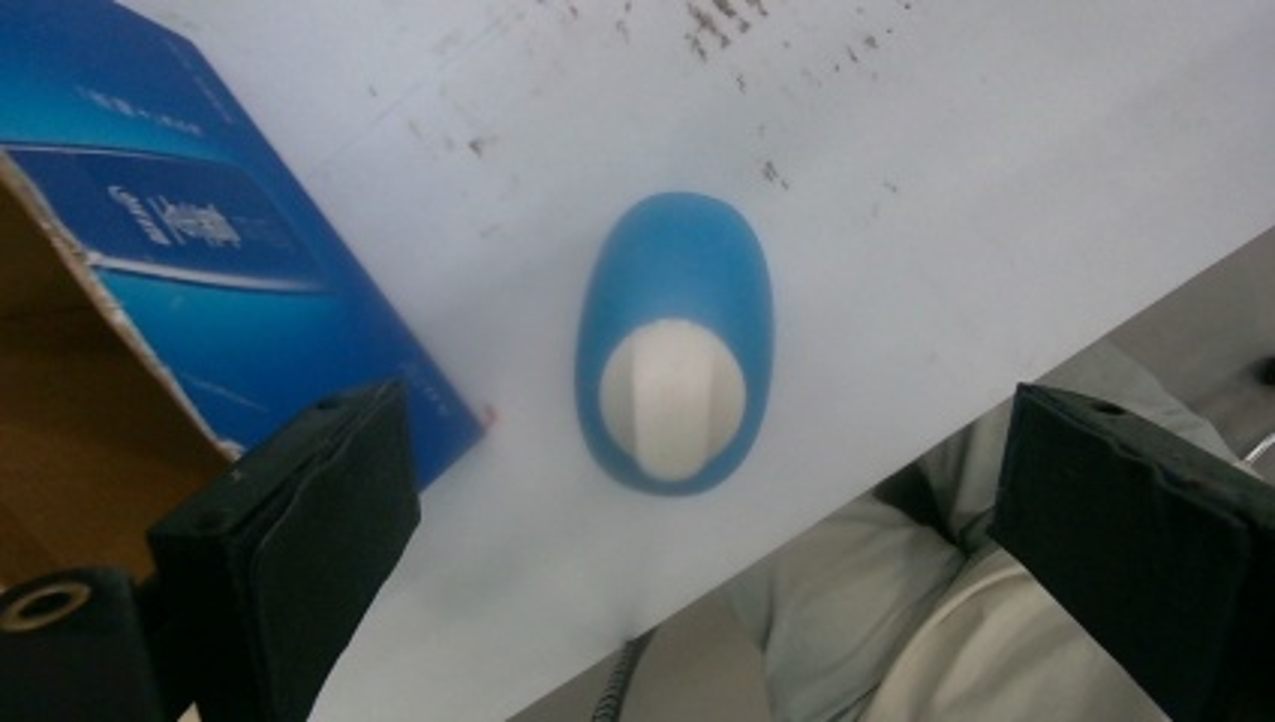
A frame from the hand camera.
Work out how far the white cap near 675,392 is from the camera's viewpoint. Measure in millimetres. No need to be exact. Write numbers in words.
One hundred thirty-nine millimetres.

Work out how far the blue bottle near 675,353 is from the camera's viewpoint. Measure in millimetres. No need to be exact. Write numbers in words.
One hundred forty-one millimetres.

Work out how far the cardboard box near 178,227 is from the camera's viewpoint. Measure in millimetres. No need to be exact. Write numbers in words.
Two hundred twenty millimetres.

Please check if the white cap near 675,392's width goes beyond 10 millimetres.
Yes.

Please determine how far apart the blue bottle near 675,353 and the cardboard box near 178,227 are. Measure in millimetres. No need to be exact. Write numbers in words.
One hundred eighty-seven millimetres.

